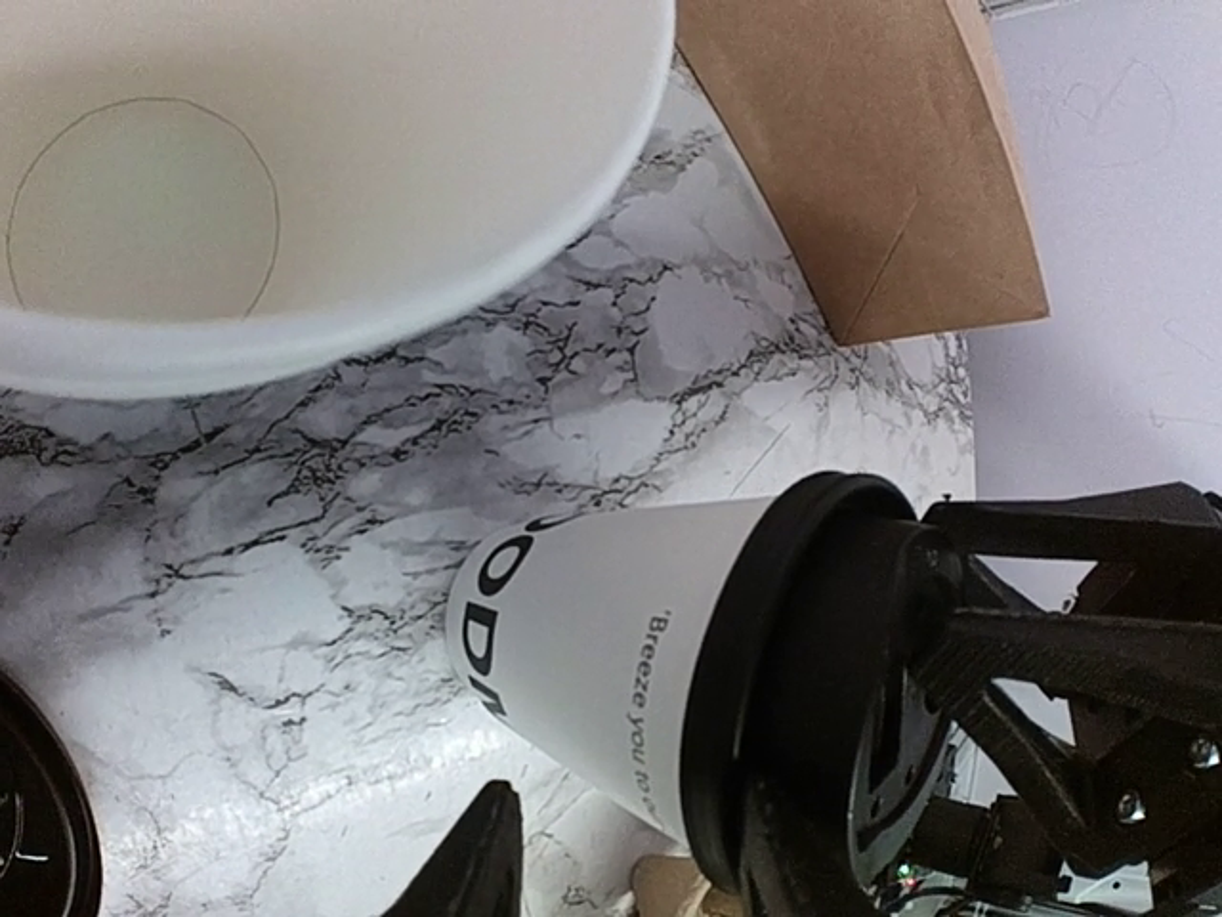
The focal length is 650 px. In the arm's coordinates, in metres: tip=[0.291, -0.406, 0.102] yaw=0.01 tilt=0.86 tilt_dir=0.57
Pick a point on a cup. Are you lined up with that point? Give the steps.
Cup: pixel (256, 191)
Where the gripper would land if lowered straight down: (382, 666)
Offset right in the image ≈ -0.039 m
Offset up in the image ≈ 0.117 m
Image right, in the arm's axes = (cos(yaw), sin(yaw)) = (cos(0.01), sin(0.01)) = (1.000, 0.010)
Image up, in the arm's axes = (-sin(yaw), cos(yaw)) = (-0.010, 1.000)
Move = offset right × image right + offset up × image up = -0.039 × (1.000, 0.010) + 0.117 × (-0.010, 1.000) = (-0.040, 0.117) m
Goal = tip + move = (0.291, -0.406) + (-0.040, 0.117) = (0.251, -0.289) m
Distance to move = √((-0.040)² + 0.117²) = 0.124 m
Lined up (within 0.02 m)? 0.124 ≥ 0.02, so no
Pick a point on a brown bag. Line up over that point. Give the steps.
Brown bag: pixel (863, 109)
Where the gripper would land if lowered straight down: (382, 666)
Offset right in the image ≈ 0.175 m
Offset up in the image ≈ 0.202 m
Image right, in the arm's axes = (cos(yaw), sin(yaw)) = (cos(0.01), sin(0.01)) = (1.000, 0.010)
Image up, in the arm's axes = (-sin(yaw), cos(yaw)) = (-0.010, 1.000)
Move = offset right × image right + offset up × image up = 0.175 × (1.000, 0.010) + 0.202 × (-0.010, 1.000) = (0.173, 0.204) m
Goal = tip + move = (0.291, -0.406) + (0.173, 0.204) = (0.464, -0.202) m
Distance to move = √(0.173² + 0.204²) = 0.267 m
Lined up already (within 0.02 m)? 0.267 ≥ 0.02, so no
